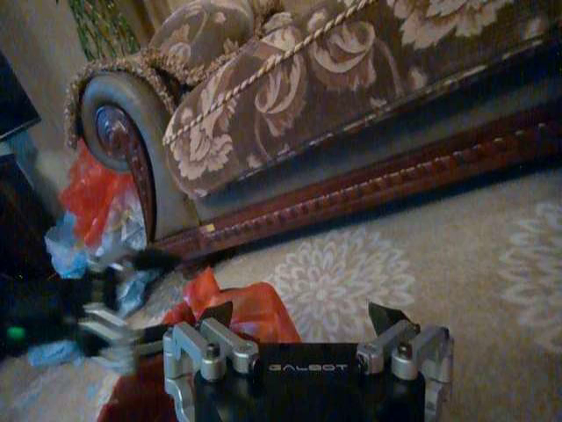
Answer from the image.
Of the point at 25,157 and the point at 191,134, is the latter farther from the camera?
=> Nope
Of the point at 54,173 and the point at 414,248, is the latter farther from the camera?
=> Nope
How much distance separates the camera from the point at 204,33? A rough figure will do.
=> 82 centimeters
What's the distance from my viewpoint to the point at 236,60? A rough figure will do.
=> 72 centimeters
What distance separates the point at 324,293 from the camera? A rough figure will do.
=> 75 centimeters
